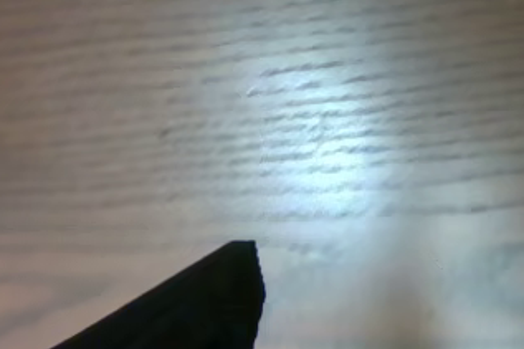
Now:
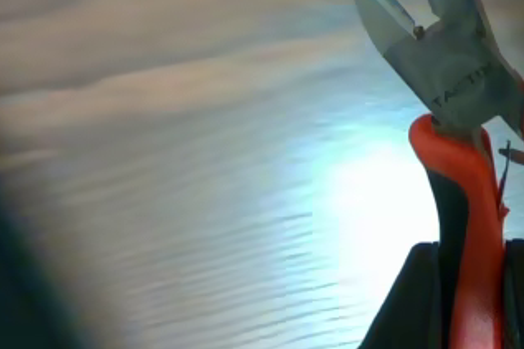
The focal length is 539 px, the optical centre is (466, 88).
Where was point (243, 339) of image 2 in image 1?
[12, 65]
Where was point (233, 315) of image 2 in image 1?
out of view
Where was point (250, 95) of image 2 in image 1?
out of view
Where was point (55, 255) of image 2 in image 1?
out of view
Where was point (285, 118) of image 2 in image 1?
out of view
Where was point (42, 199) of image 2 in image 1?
out of view
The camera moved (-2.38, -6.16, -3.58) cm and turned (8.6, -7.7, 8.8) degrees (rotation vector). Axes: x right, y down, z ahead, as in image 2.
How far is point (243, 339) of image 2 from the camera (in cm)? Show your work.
Match in image 1: (12, 65)
Lens distortion: too large to triangulate
Depth ~ 21.0 cm
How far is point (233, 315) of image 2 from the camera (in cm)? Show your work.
Match in image 1: out of view, so can't triangulate
Depth ~ 20.7 cm
